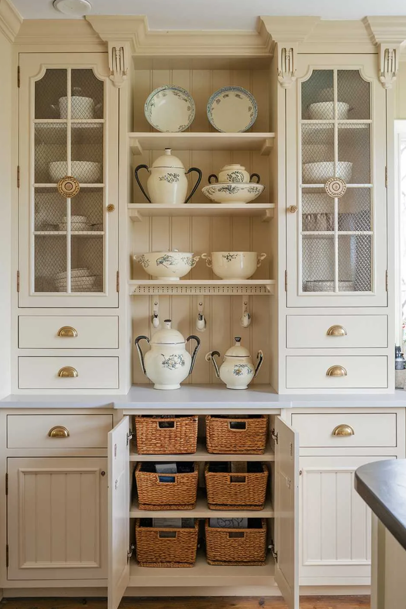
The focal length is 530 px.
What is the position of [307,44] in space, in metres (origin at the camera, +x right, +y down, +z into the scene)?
(0.47, -1.17, 2.37)

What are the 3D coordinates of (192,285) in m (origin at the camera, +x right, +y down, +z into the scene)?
(-0.05, -0.09, 2.53)

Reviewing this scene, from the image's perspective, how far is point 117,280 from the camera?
2357 millimetres

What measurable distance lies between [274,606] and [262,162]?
80.9 inches

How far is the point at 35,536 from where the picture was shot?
2218mm

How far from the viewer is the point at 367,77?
2369 mm

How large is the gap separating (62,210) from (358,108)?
1416mm

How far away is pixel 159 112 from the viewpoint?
2.51 meters

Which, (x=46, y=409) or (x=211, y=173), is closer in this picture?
(x=46, y=409)

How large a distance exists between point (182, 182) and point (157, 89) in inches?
17.9

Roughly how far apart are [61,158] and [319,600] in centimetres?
225

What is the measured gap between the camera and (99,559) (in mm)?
2221

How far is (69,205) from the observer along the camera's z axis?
92.5 inches

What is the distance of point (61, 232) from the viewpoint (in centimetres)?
235

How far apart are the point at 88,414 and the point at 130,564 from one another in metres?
0.68

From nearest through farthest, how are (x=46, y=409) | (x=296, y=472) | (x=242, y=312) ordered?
(x=296, y=472) → (x=46, y=409) → (x=242, y=312)

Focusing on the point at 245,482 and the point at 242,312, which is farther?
the point at 242,312

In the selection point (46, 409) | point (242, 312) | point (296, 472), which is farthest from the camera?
point (242, 312)

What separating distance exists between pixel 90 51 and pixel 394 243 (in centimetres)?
163

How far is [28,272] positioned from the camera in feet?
7.71

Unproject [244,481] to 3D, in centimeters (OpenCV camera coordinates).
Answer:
(18, 75, 224)

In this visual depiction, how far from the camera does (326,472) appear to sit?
224 cm

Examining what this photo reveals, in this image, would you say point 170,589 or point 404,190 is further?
point 404,190
